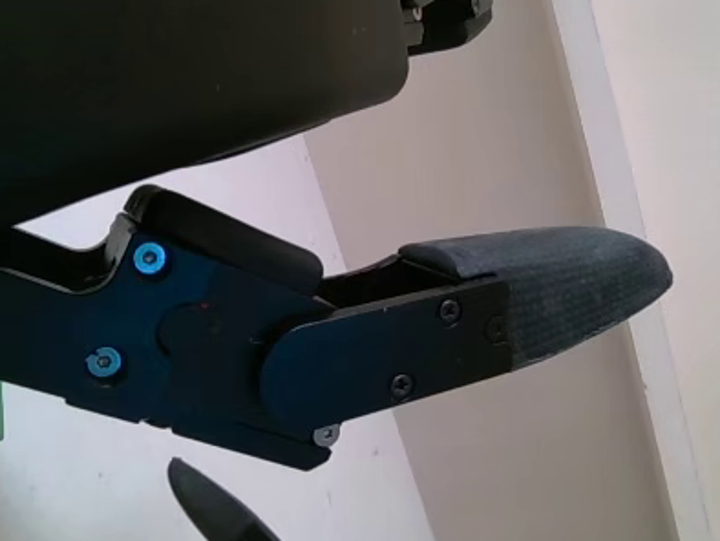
Query: Using depth, how far is the point at x=35, y=457 from the point at x=713, y=148?
Result: About 25.5 inches
Query: What is the Euclidean distance between the point at x=708, y=139 and the point at x=42, y=538?
Result: About 25.7 inches
Query: Please identify which of the point at x=17, y=510 and the point at x=503, y=174 is nearest the camera.
Result: The point at x=17, y=510
